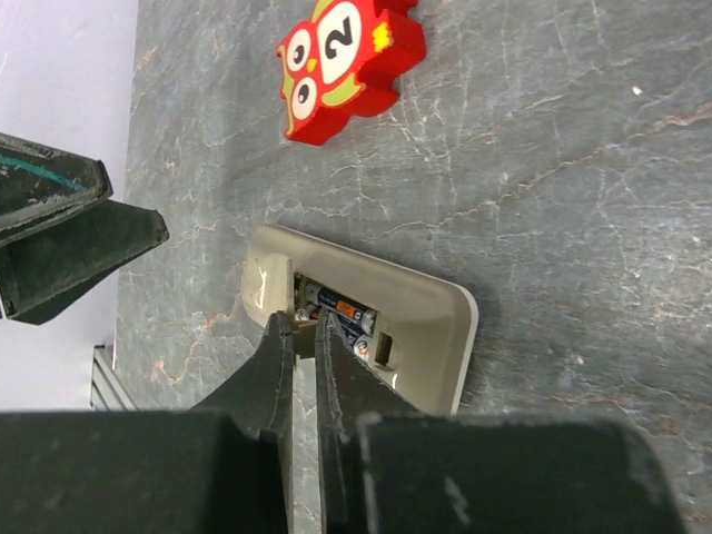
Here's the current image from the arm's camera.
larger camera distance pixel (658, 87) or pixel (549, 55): pixel (549, 55)
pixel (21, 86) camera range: 45.5cm
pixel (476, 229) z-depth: 16.1cm
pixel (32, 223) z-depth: 14.2cm
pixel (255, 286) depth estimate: 22.8cm
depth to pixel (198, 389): 32.4cm
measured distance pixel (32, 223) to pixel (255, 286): 10.4cm
